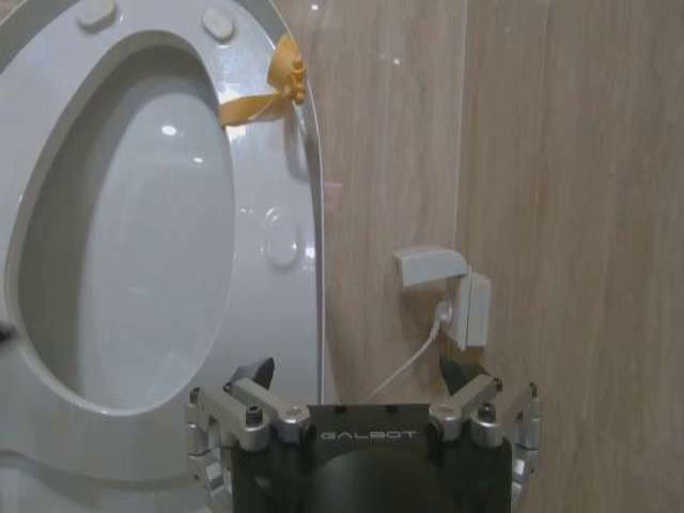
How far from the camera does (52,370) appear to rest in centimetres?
32.9

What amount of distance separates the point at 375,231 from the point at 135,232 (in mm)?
418

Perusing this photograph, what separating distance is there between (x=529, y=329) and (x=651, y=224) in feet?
0.63

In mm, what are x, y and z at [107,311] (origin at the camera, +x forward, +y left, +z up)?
(365, 258, -40)

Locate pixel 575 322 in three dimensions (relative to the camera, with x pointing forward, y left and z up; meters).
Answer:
(0.388, -0.261, -0.051)

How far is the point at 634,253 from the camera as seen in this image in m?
0.32

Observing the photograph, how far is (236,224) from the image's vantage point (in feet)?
1.05

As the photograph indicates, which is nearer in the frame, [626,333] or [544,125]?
[626,333]

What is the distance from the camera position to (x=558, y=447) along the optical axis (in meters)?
0.41

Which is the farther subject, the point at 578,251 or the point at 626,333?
the point at 578,251

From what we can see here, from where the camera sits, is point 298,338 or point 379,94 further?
point 379,94

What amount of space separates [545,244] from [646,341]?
155 millimetres

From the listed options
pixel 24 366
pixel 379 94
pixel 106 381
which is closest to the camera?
pixel 24 366

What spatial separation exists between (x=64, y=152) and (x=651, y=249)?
22.32 inches

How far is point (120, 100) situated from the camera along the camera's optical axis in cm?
37.5

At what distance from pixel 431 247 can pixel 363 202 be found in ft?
0.47

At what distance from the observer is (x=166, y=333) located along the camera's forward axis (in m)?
0.37

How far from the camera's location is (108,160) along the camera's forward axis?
37.4 centimetres

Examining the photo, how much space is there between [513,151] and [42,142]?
23.01 inches

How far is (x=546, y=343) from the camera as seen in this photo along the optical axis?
0.43 meters

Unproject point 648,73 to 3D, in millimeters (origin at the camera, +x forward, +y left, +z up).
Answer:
(313, -278, 131)

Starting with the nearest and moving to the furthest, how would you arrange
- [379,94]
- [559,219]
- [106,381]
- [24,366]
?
[24,366] → [106,381] → [559,219] → [379,94]

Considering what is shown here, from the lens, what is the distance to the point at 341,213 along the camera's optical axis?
664 mm
